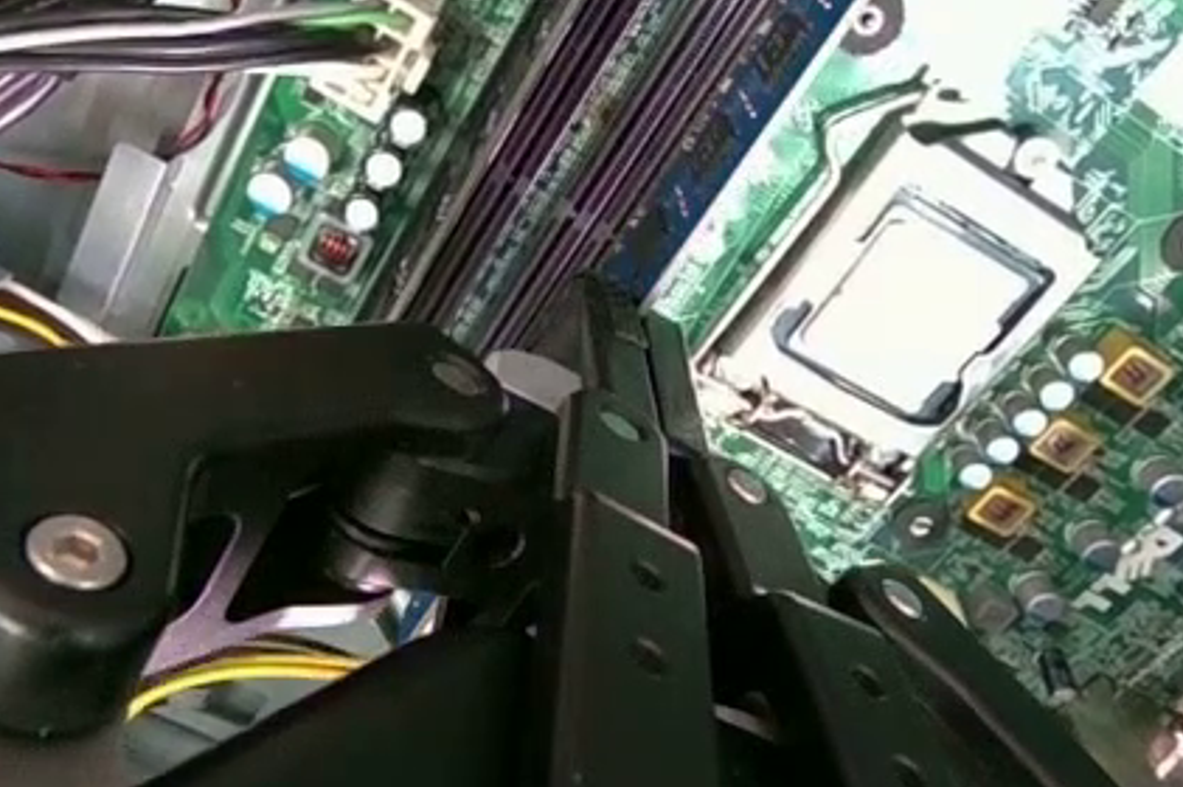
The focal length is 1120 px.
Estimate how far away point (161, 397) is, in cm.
9.3
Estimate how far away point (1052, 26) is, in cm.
18.1
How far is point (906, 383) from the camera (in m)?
0.21
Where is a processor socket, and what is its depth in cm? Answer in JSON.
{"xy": [928, 262], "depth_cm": 19.9}
